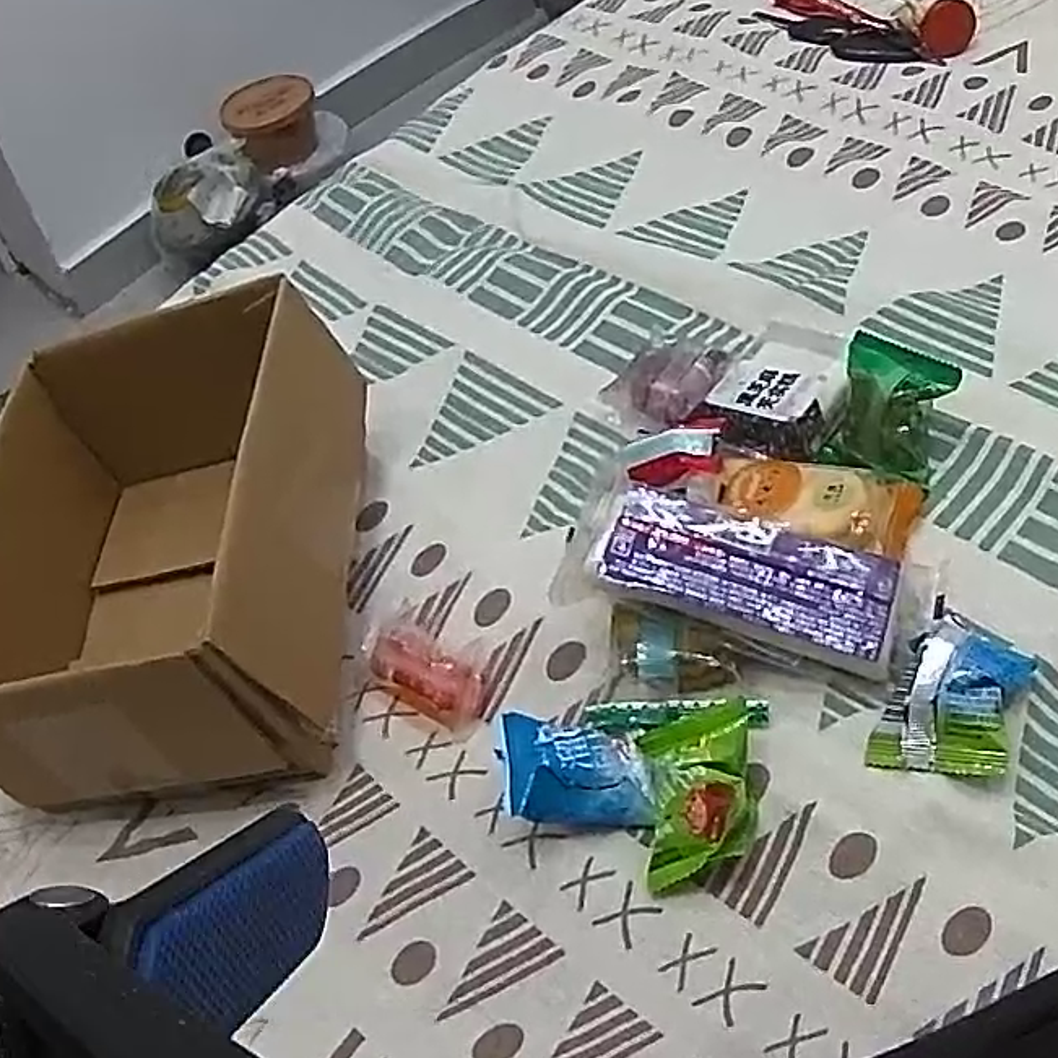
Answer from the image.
If held right in front of the wrist camera, which would block more of the view, the purple snack pack or the cardboard box at 142,584?
A: the cardboard box
B: the purple snack pack

A: the cardboard box

Is the claim 'the green packet at 883,431 is not on the right side of the photo' correct?
A: no
B: yes

A: no

From the camera's view, which of the two is not the rightmost: the purple snack pack or the blue foil packet at 566,776?
A: the blue foil packet
B: the purple snack pack

A: the blue foil packet

If a scanner moves across this frame left to right, which of the blue foil packet at 566,776 or the purple snack pack gets scanned earlier?
A: the purple snack pack
B: the blue foil packet

B: the blue foil packet

To photograph it on a seamless paper sweep, which of the purple snack pack or the cardboard box at 142,584 would need the shorter sheet?
A: the cardboard box
B: the purple snack pack

B: the purple snack pack

Calling sorted(objects, key=lambda o: o.y) on pixel coordinates with y pointing down, which is first, the purple snack pack or the green packet at 883,431?
A: the purple snack pack
B: the green packet

B: the green packet

